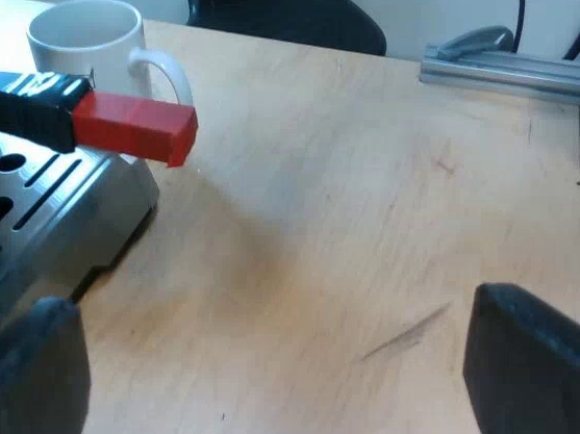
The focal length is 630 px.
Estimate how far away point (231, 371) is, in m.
0.34
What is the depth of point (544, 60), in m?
0.55
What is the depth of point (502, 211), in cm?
43.8
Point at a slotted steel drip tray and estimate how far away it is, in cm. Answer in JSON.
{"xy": [19, 220], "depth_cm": 35.3}
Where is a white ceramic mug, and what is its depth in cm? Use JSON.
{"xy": [104, 56], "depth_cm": 43.1}
